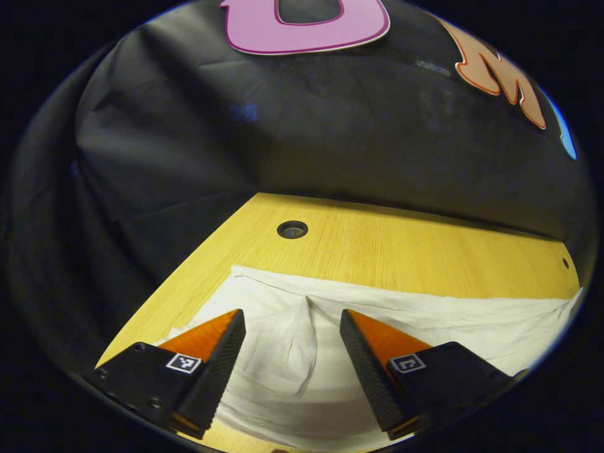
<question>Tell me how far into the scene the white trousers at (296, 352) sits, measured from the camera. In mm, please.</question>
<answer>Approximately 157 mm</answer>
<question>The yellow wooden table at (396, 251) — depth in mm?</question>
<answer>Approximately 275 mm</answer>
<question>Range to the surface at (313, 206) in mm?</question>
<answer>Approximately 393 mm</answer>
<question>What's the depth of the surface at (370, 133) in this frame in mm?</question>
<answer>Approximately 289 mm</answer>
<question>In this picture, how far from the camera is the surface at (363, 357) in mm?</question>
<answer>Approximately 83 mm</answer>
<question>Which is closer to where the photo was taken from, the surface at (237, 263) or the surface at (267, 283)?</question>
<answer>The surface at (267, 283)</answer>
